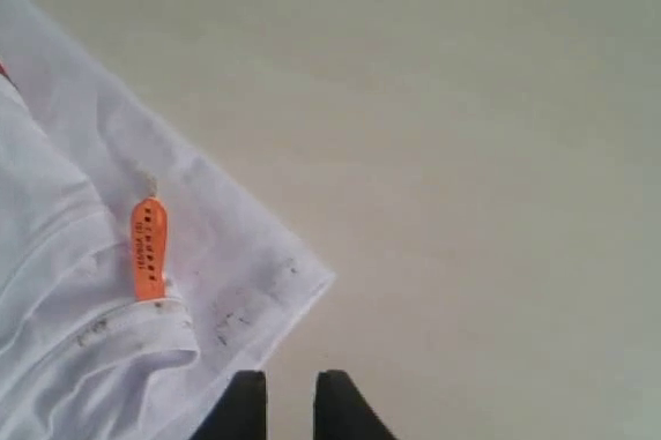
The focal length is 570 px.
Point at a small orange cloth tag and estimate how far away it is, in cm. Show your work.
Location: (149, 247)
Edges: (149, 196), (149, 299)
Span in pixels = 299 − 196 = 103 px
Real span ≈ 5.4 cm
Distance = focal length × real span / span in pixels = 570 × 5.4 / 103 = 29.9 cm
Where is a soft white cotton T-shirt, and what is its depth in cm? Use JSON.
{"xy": [50, 348], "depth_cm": 27.3}
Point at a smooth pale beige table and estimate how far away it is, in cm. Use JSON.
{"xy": [476, 173], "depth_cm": 30.3}
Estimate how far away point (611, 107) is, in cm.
30.2
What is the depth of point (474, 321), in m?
0.293
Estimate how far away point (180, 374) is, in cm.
29.0
